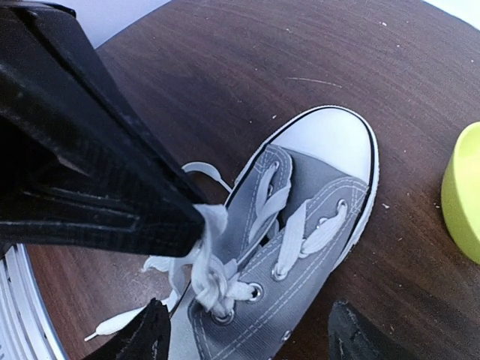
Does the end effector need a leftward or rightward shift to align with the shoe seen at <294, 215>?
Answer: Right
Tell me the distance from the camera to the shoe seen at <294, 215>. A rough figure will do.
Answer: 12 cm
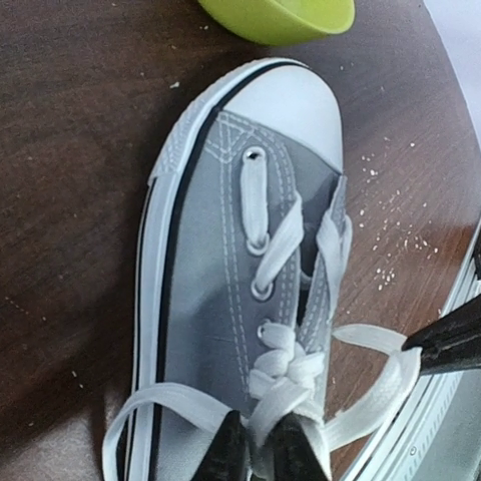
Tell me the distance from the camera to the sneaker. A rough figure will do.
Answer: 12 cm
